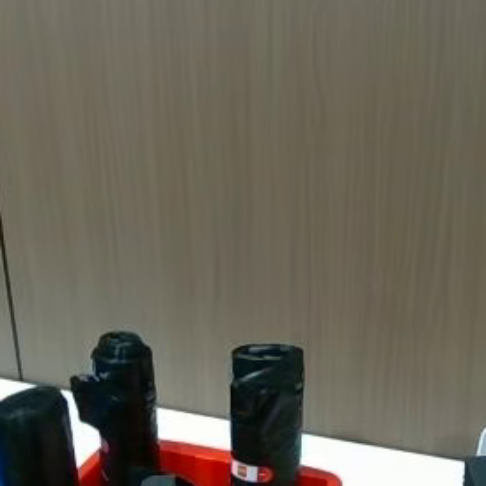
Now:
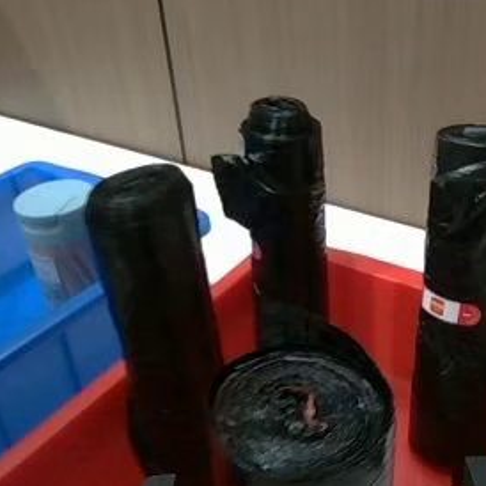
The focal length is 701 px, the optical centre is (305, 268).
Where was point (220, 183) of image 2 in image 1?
[77, 396]
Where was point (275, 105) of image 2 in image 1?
[117, 338]
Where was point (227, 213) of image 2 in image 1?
[82, 418]
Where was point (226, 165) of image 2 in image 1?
[81, 383]
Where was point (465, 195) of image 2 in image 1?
[253, 392]
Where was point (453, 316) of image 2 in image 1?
[253, 477]
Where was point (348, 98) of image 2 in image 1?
[165, 321]
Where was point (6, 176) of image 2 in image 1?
out of view
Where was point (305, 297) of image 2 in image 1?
[144, 478]
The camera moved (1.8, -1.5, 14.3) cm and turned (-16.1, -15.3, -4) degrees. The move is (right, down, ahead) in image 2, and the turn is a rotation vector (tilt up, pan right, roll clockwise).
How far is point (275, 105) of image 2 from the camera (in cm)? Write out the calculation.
In image 1: (117, 338)
Lens distortion: small
Corrected for the turn = (117, 338) rotated by (16.1, 15.3, 4) degrees = (311, 133)
Disparity in x = 311 - 275 = 36 px
Pixels from centre = 311 - 305 = 6 px
Depth = (focal length × move right - pixels from centre × move ahead) / disparity = (701 × 1.8 - 6 × 14.3) / 36 = (1261.8 - 85.8) / 36 = 1176 / 36 = 32.7 cm
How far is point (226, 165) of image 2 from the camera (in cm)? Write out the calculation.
In image 1: (81, 383)
Lens distortion: small
Corrected for the turn = (81, 383) rotated by (16.1, 15.3, 4) degrees = (277, 174)
Disparity in x = 277 - 226 = 51 px
Pixels from centre = 277 - 305 = -28 px
Depth = (focal length × move right - pixels from centre × move ahead) / disparity = (701 × 1.8 - (-28) × 14.3) / 51 = (1261.8 - (-400.4)) / 51 = 1662.2 / 51 = 32.6 cm
